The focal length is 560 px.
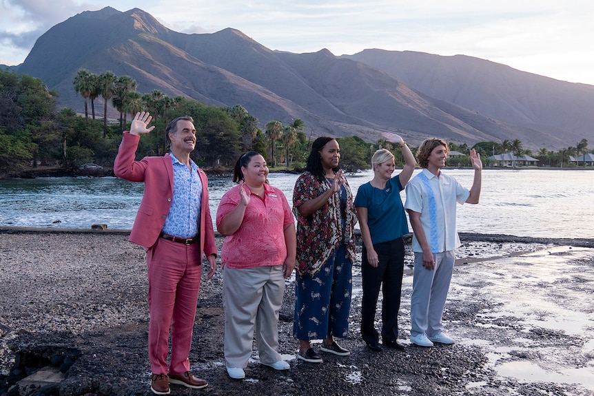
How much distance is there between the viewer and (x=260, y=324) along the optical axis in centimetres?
464

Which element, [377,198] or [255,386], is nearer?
[255,386]

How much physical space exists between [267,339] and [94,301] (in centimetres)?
339

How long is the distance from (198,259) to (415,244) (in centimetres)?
226

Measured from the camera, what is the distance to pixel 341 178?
188 inches

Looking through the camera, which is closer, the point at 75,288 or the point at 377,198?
the point at 377,198

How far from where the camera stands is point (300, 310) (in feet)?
16.1

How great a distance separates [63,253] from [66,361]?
7.33 m

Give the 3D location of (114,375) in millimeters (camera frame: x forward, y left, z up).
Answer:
(4453, 1443, -1402)

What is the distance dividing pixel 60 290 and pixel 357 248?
6.94 metres

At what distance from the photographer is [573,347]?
5.43m

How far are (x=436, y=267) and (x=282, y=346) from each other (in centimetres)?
167

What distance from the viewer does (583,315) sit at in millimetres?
6652

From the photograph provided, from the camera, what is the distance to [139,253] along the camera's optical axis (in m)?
11.6

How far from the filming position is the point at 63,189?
156 feet

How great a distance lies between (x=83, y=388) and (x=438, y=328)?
129 inches

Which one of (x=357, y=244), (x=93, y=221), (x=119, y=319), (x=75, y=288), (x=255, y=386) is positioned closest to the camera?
(x=255, y=386)

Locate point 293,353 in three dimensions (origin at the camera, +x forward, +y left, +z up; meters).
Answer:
(5.21, 0.03, -1.44)

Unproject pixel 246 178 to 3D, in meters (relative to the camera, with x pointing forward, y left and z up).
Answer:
(4.55, 0.41, 0.16)

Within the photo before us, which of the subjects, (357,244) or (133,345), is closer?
(133,345)

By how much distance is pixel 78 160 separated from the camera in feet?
245

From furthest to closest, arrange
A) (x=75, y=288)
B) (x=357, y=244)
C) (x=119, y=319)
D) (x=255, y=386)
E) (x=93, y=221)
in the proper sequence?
(x=93, y=221) > (x=357, y=244) > (x=75, y=288) > (x=119, y=319) > (x=255, y=386)

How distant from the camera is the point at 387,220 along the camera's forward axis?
527 cm
